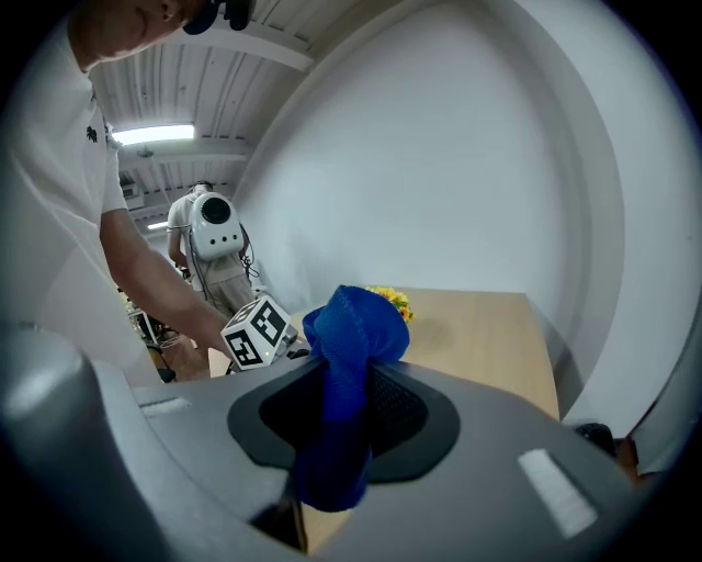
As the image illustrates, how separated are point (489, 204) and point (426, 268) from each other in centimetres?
42.3

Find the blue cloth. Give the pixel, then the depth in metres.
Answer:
[354,324], 0.098 metres

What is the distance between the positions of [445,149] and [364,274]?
2.764 ft

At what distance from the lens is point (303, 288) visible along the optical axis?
64.24 inches

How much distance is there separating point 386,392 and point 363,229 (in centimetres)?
101.1

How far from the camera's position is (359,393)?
0.09 meters

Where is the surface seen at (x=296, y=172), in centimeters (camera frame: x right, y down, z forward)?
(-49.4, -95.1, 132.5)

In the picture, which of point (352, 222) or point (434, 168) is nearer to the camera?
point (434, 168)

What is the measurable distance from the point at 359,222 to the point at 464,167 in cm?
65.7

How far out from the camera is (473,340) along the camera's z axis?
1.213 ft

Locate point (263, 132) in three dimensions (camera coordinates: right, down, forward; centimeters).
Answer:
(-115.4, -192.1, 162.3)

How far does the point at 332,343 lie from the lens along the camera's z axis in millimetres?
97

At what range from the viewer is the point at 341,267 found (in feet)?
4.02

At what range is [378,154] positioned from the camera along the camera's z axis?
818mm

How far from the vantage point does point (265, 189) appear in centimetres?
171.5

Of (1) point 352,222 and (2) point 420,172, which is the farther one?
(1) point 352,222

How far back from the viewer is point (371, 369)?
9.1 centimetres
